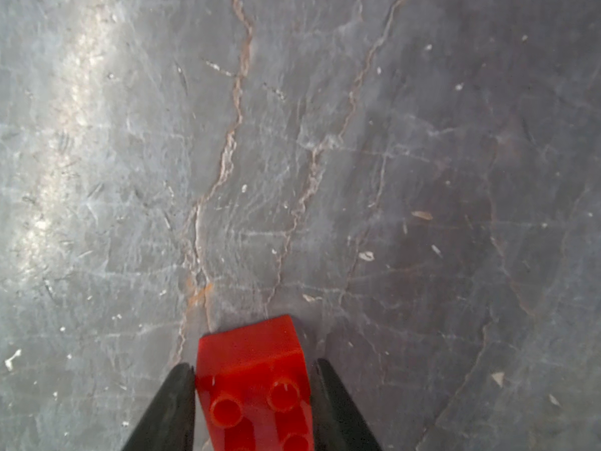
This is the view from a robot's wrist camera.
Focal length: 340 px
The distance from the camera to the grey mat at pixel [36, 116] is 85 millimeters.
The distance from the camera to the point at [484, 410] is 139 millimeters.
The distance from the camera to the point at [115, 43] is 84 millimeters.
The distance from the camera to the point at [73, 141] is 88 millimeters.
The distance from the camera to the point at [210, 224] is 102 millimeters.
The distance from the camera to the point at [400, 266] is 118 millimeters.
